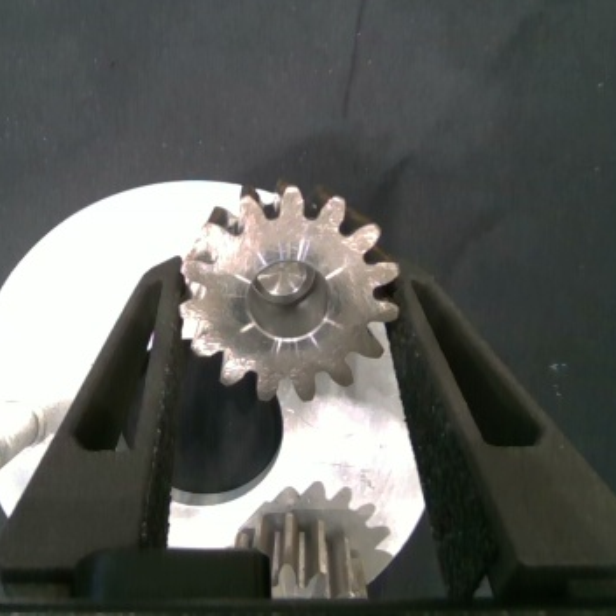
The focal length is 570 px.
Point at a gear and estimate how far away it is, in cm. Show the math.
Location: (284, 307)
Endpoints: (289, 188), (289, 380)
Size in the image = 380 − 188 = 192 px
Actual size ≈ 3.7 cm
Depth = focal length × actual size / size in the image = 570 × 3.7 / 192 = 11.0 cm
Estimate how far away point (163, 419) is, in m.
0.083
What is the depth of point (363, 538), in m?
0.162
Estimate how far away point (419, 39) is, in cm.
14.7
